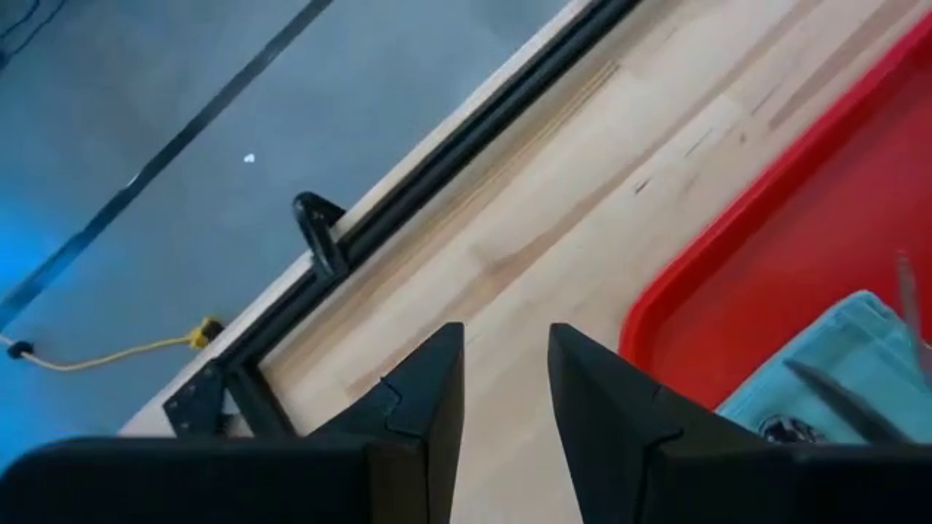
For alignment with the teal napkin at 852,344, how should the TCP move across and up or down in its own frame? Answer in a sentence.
It's 20.6cm right and 7.6cm down in the gripper's frame.
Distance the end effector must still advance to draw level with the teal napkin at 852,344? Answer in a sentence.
The teal napkin at 852,344 is 13.7cm ahead.
